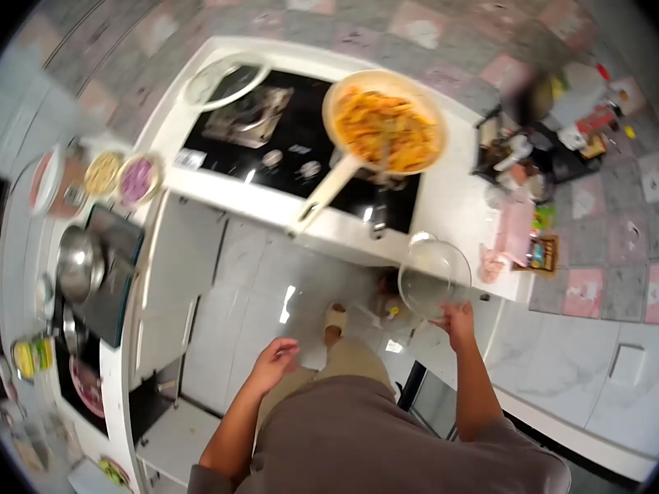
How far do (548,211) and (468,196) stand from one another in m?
0.37

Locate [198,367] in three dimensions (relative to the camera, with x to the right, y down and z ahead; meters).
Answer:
(-0.814, 0.738, 1.280)

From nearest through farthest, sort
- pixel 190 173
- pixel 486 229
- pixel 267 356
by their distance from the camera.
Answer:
pixel 267 356 < pixel 190 173 < pixel 486 229

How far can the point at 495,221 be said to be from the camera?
0.70 metres

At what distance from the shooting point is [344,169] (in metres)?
0.51

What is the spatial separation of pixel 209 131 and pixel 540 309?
1152mm

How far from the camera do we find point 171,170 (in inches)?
24.91

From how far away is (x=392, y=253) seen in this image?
64.3 centimetres

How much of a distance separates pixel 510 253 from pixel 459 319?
0.39m

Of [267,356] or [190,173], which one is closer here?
[267,356]

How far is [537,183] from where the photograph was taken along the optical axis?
0.66 metres

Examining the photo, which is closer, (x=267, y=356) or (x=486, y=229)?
(x=267, y=356)

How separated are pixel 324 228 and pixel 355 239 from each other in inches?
3.34

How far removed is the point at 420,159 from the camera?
1.878ft

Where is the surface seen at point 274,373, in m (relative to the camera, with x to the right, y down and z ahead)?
(-0.108, 0.243, 0.433)

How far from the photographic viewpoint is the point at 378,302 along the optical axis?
1315mm

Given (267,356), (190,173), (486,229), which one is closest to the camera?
(267,356)

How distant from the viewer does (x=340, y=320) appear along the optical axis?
1.32m

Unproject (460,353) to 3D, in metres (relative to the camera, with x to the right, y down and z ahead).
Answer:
(0.276, 0.224, 0.448)

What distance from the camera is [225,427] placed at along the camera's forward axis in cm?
33.7

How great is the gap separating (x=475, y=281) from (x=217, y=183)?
0.82 meters

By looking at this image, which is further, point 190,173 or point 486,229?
point 486,229

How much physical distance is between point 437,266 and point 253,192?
0.53m
